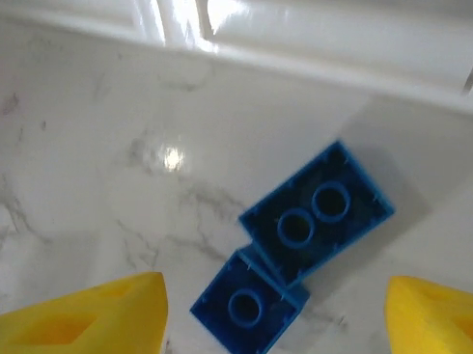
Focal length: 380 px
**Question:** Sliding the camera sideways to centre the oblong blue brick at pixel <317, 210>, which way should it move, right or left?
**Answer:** right

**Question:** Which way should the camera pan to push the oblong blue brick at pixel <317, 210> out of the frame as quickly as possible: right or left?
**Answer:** left

